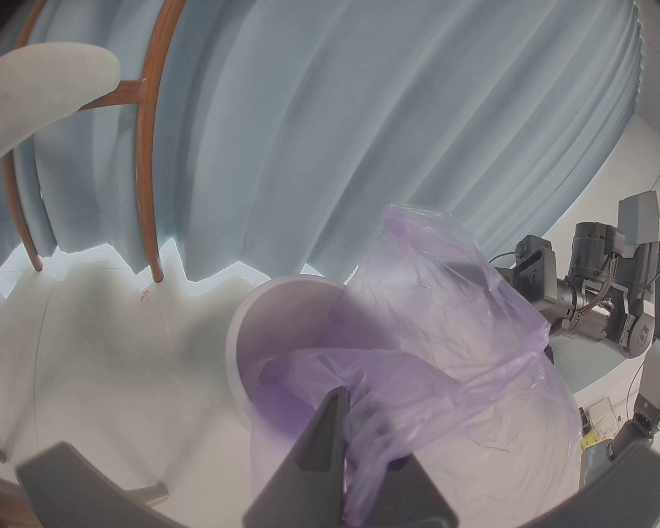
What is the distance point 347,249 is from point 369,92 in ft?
1.236

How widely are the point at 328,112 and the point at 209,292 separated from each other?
44.6 cm

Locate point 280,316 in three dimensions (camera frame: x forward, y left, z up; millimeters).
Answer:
(316, 78, -81)

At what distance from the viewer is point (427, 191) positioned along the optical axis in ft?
1.825

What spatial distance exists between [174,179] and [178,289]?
0.238 meters

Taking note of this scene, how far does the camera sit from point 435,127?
361mm

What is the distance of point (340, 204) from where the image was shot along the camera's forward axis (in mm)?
518

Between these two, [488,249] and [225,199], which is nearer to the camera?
[225,199]

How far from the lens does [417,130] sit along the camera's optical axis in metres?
0.376

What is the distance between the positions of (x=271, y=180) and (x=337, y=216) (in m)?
0.196

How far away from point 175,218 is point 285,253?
27.2cm

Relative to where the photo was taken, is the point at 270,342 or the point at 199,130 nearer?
the point at 199,130

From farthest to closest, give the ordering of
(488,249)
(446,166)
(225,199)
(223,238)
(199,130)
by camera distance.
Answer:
1. (488,249)
2. (446,166)
3. (223,238)
4. (225,199)
5. (199,130)

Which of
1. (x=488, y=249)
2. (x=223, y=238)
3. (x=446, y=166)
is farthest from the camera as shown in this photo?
(x=488, y=249)

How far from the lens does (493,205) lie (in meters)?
0.705

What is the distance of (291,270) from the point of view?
503 millimetres

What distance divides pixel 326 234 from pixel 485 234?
0.840 meters

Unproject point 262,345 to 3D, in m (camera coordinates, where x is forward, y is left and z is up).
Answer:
(0.349, 0.122, -0.144)

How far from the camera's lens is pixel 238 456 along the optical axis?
25.0 cm

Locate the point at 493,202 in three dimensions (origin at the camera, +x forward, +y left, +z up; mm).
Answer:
(688, -653, 262)

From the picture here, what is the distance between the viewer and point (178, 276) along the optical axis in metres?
0.440

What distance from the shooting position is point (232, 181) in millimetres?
343

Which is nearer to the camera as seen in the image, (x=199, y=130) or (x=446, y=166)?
(x=199, y=130)
